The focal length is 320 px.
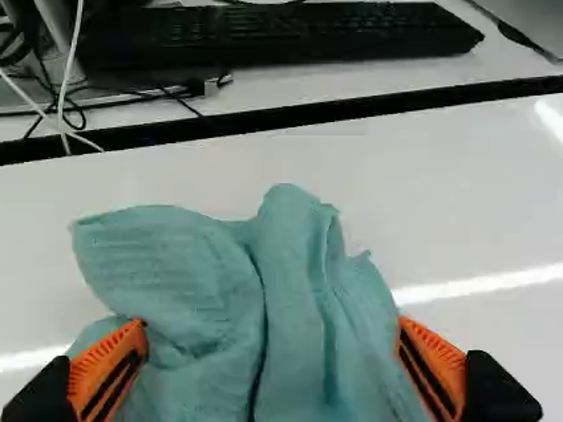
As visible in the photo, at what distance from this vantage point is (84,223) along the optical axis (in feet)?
0.559

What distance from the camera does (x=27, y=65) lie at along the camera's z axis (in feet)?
1.130

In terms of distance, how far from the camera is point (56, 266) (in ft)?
0.705

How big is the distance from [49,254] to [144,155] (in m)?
0.116

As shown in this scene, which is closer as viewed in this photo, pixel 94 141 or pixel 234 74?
pixel 94 141

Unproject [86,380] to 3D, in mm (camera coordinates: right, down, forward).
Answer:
(-78, 67, 115)

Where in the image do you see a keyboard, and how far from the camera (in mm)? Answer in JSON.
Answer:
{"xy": [283, 31], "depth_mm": 377}

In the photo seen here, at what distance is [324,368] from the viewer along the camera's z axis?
16.0cm

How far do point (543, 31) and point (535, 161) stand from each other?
0.706 ft

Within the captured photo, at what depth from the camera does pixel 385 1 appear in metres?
0.498

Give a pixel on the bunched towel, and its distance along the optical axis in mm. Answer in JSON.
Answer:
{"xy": [283, 405], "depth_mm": 143}

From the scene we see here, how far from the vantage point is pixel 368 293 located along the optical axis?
19.8 centimetres

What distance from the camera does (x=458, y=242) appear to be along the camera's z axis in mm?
243

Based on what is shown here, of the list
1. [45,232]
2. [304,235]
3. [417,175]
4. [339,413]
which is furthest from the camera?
[417,175]

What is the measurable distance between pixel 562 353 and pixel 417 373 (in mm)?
118

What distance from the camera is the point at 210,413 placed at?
0.445ft

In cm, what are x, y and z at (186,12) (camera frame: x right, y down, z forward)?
(-11.2, -22.8, 39.7)

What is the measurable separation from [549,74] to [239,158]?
376 millimetres

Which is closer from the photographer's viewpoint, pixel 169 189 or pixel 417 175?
pixel 169 189
